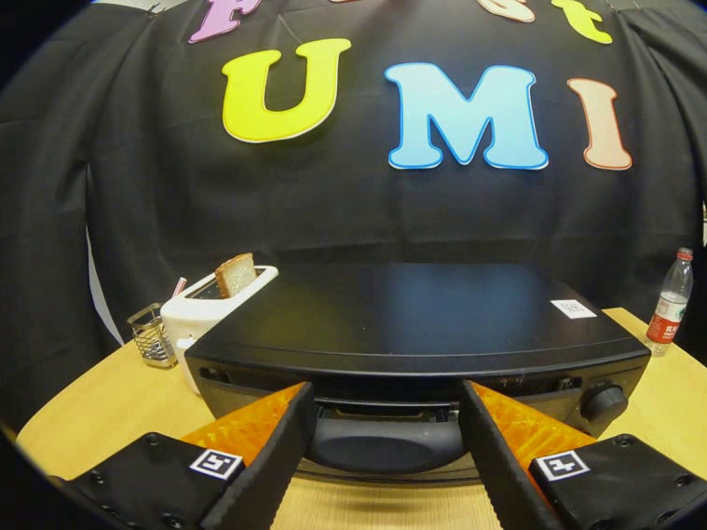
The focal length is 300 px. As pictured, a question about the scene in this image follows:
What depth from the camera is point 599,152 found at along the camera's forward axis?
51.2cm

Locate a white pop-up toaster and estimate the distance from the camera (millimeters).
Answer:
(195,308), 323 millimeters

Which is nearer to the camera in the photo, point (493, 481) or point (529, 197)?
point (493, 481)

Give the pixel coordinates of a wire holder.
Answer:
(151, 335)

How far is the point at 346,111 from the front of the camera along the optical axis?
57.1cm

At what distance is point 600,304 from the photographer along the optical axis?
59.6cm

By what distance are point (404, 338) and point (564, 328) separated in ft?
0.385

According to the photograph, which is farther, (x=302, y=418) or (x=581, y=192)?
(x=581, y=192)

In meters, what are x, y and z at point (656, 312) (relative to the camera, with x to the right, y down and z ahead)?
(0.508, 0.091, 0.319)

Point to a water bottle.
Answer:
(670, 303)

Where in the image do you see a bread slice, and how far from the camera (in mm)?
(237, 275), 420 mm

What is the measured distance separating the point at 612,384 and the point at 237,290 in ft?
1.440

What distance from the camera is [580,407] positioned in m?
0.142

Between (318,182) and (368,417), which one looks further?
(318,182)

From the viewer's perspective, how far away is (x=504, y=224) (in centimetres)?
58.2

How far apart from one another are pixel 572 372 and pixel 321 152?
603 millimetres

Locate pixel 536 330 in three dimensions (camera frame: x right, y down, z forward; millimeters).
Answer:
(124, 52, 179)

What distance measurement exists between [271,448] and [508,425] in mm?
87

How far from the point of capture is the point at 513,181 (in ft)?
1.836

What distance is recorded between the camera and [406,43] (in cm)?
53.2

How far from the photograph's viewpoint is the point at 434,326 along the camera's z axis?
0.201 meters
